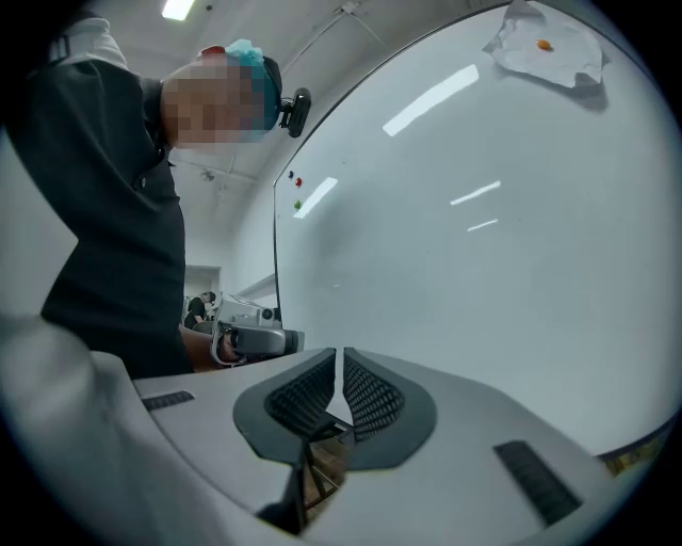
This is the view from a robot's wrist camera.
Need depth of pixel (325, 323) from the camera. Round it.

Approx. 0.38 meters

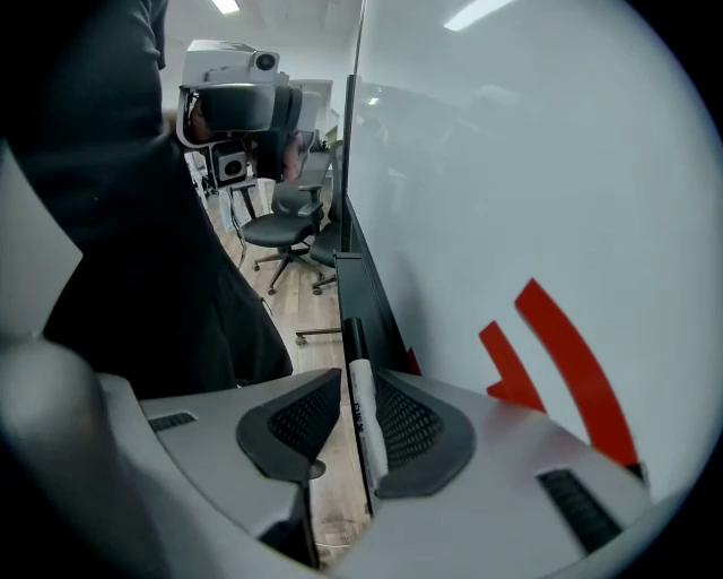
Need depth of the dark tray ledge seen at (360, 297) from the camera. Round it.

Approx. 0.18 meters

